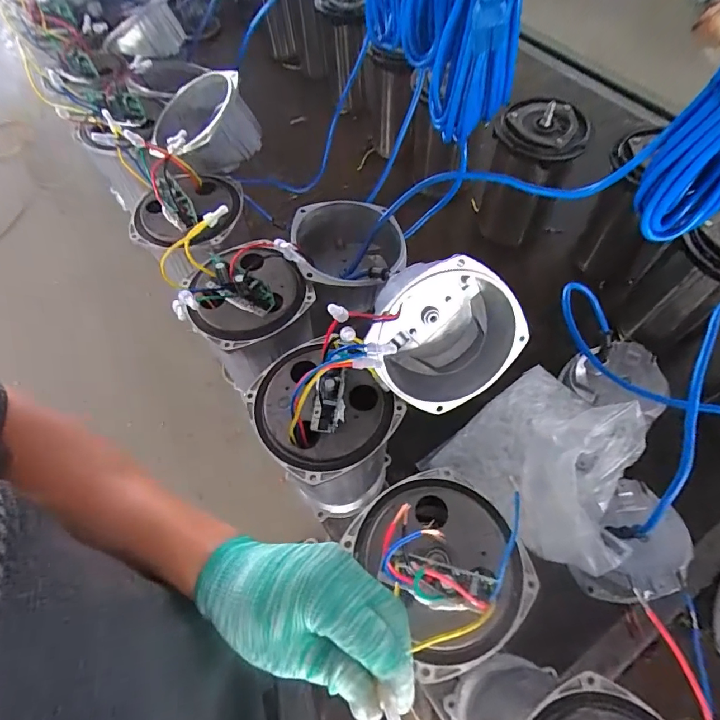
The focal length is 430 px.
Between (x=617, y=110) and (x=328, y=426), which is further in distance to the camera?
(x=617, y=110)

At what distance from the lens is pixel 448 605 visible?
316 millimetres

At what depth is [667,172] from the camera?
364mm

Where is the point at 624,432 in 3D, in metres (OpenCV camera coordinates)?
(0.304, 0.084, 0.497)

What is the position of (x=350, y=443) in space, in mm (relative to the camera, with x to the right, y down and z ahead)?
(-9, 75, 385)

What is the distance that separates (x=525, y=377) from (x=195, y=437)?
3.996 feet

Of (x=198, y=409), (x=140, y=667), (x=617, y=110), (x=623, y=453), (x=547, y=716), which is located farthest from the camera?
(x=198, y=409)

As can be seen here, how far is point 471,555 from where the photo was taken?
1.107 ft

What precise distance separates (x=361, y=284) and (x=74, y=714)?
39.5 centimetres

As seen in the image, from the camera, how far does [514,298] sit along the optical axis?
0.376m

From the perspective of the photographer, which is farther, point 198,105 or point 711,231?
point 198,105

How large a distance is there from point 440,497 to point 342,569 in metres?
0.118

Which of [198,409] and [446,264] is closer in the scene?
[446,264]

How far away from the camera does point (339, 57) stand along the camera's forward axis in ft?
3.166

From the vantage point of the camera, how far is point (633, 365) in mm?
585

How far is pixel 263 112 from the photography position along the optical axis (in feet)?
3.126

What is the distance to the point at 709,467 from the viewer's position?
62.6 cm

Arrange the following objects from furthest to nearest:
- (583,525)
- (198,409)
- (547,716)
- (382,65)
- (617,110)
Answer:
(198,409), (617,110), (382,65), (583,525), (547,716)

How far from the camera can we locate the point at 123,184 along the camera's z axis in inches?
30.35

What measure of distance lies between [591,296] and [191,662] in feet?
1.768

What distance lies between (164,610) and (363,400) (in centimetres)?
21.9

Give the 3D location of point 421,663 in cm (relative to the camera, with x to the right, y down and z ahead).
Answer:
(4.4, 21.6, 30.7)

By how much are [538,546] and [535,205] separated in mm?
547
